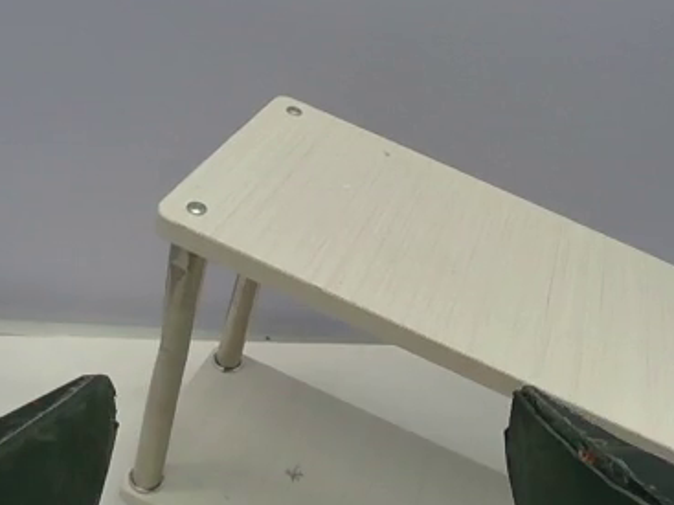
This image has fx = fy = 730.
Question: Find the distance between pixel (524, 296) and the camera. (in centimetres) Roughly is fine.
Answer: 45cm

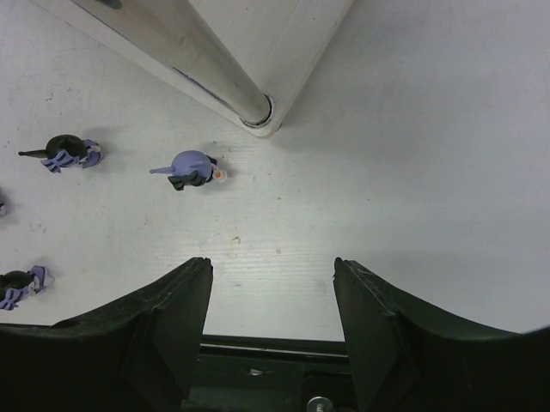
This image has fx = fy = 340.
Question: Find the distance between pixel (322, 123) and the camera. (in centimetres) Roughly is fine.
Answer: 33cm

